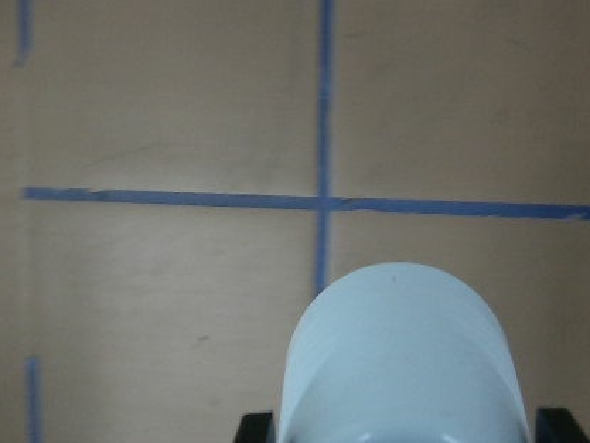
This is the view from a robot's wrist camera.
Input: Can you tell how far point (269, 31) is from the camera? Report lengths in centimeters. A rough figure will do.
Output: 47
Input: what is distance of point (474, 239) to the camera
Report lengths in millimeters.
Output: 456
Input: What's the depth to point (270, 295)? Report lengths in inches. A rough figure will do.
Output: 20
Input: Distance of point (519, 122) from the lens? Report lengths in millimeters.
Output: 435
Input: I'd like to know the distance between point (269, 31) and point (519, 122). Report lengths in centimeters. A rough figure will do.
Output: 19
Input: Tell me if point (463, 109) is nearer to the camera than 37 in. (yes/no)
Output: yes
